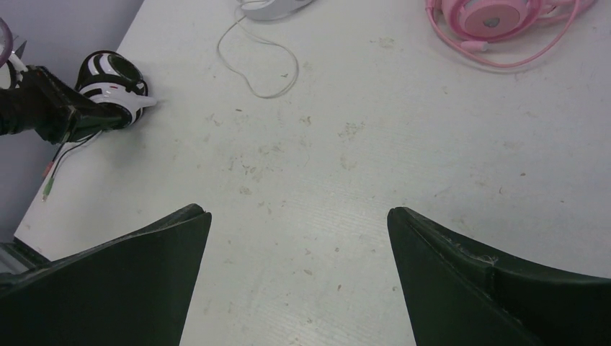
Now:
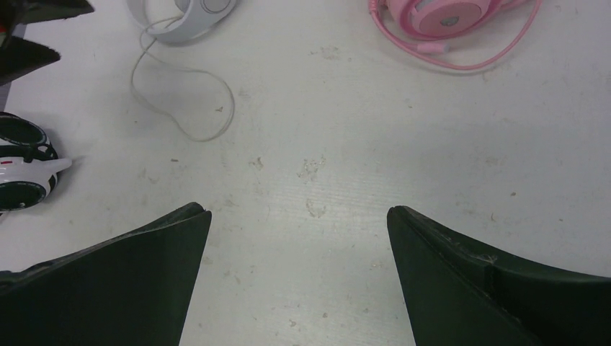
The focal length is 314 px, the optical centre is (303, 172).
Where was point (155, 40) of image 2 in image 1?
[245, 16]
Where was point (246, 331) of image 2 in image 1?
[267, 252]
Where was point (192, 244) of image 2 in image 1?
on the gripper
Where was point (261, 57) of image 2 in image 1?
[328, 39]
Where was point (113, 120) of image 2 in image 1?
[196, 73]
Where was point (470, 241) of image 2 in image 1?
on the gripper
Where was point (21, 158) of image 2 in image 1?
[123, 87]
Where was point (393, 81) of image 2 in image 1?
[435, 71]
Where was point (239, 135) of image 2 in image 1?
[296, 97]
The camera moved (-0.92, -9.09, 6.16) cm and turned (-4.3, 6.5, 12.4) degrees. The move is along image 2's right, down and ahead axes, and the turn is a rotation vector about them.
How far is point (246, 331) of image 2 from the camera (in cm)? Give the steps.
In image 1: (267, 252)
Lens distortion: small
With the camera's turn undone = (267, 252) rotated by (4.3, -6.5, -12.4) degrees = (247, 238)
Shift in y = 238 - 331 = -93 px
Pixels from centre = 238 - 172 = 66 px
Depth = (focal length × move down - pixels from centre × move ahead) / shift = (314 × (-9.09) - 66 × 6.16) / (-93) = (-2854.26 - 406.56) / (-93) = -3260.82 / (-93) = 35.1 cm
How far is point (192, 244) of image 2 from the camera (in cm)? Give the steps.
In image 1: it moves with the camera, so can't triangulate
Estimated depth ≈ 13.0 cm
